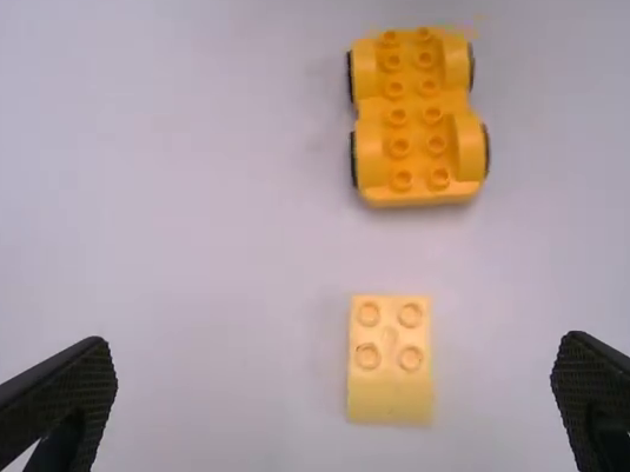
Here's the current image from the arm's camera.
- physical length of the light-yellow block: 5 cm
- estimated width of the light-yellow block: 3 cm
